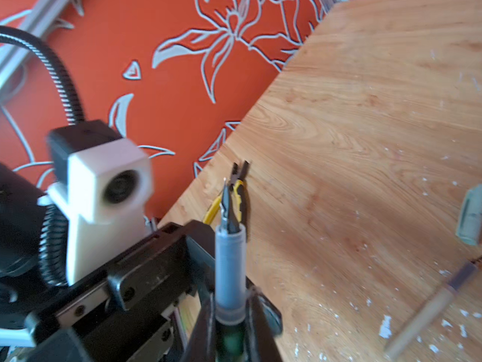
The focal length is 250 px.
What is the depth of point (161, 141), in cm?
62.8
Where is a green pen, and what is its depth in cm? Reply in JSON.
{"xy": [229, 260], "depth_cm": 8.0}
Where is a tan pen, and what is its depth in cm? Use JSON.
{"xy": [431, 307], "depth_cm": 22.6}
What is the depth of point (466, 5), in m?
0.38
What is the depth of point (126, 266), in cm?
15.2
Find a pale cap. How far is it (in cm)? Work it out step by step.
Position in the image: (473, 214)
Edges: (466, 244), (480, 184)
Size in the image = sqrt((480 - 466)^2 + (244 - 184)^2) = 62 px
True size ≈ 5.9 cm
Distance from the camera = focal length * true size / size in the image = 250 * 5.9 / 62 = 23.8 cm
